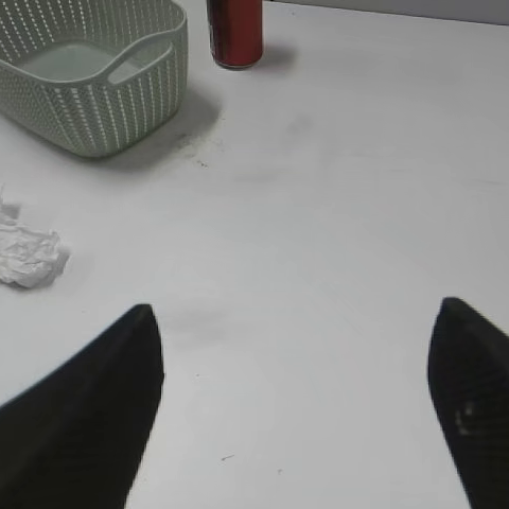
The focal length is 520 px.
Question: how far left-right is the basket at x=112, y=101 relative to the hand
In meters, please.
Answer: For the fingers to line up with the basket at x=112, y=101, the hand should shift 0.132 m to the left.

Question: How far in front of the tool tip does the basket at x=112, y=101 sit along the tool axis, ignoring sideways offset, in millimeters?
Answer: The basket at x=112, y=101 lies ahead of the gripper tips, along the gripper axis, by 297 mm.

